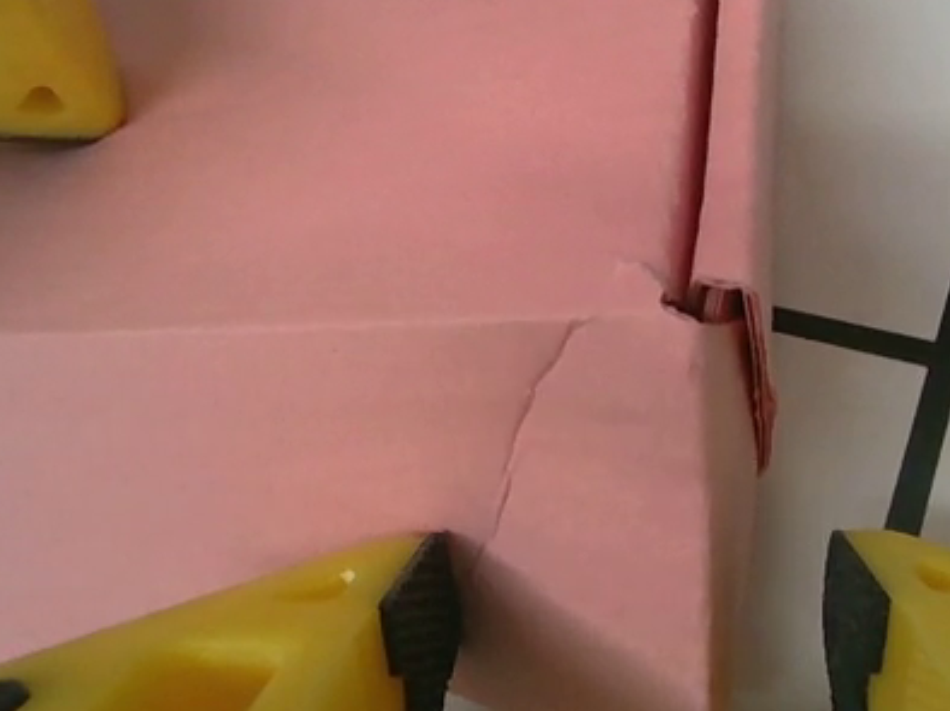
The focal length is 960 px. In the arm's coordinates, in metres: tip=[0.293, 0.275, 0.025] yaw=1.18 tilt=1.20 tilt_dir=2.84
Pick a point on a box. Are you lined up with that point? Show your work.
Box: pixel (324, 80)
Going straight down, the gripper lands at: (632, 585)
Offset right in the image ≈ -0.029 m
Offset up in the image ≈ 0.051 m
Image right, in the arm's axes = (cos(yaw), sin(yaw)) = (cos(1.18), sin(1.18)) = (0.381, 0.925)
Image up, in the arm's axes = (-sin(yaw), cos(yaw)) = (-0.925, 0.381)
Move = offset right · image right + offset up · image up = -0.029 · (0.381, 0.925) + 0.051 · (-0.925, 0.381) = (-0.058, -0.007) m
Target = tip + move = (0.293, 0.275) + (-0.058, -0.007) = (0.235, 0.268) m
Length of the move = √((-0.058)² + (-0.007)²) = 0.058 m
Lined up (within 0.02 m)? 0.058 ≥ 0.02, so no
